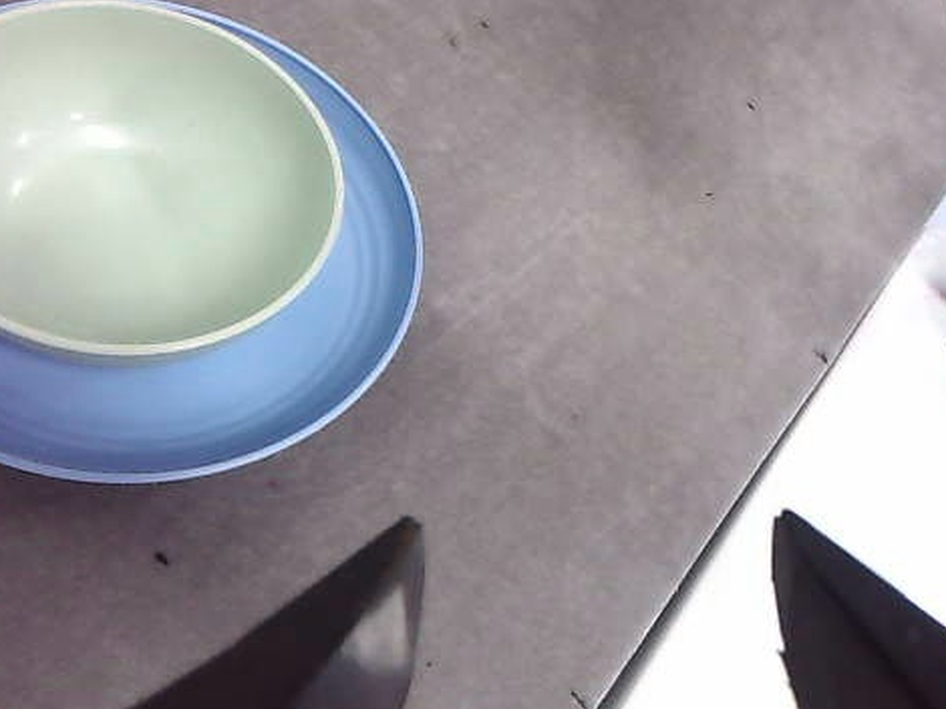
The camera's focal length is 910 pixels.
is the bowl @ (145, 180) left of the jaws Yes
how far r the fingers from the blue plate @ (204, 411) 22.1 centimeters, roughly.
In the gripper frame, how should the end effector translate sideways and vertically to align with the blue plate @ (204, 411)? You'd move 13.1 centimeters left and 6.2 centimeters down.
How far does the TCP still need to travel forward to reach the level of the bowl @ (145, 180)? Around 22.5 centimeters forward.
